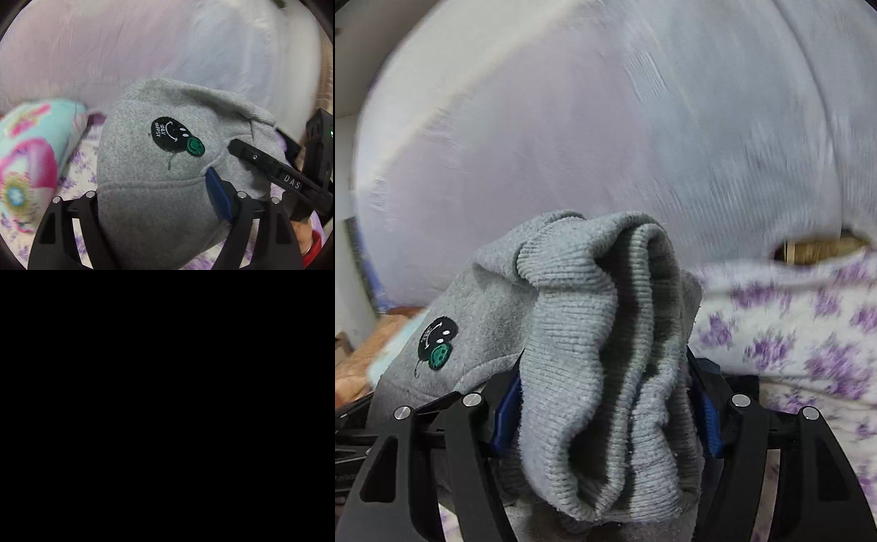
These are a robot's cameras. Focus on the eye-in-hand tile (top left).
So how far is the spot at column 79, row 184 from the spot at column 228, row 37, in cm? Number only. 65.3
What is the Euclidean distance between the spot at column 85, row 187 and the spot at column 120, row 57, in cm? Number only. 38.3
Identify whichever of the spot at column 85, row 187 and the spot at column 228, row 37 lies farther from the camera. spot at column 228, row 37
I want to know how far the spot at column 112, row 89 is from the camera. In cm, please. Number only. 38.6
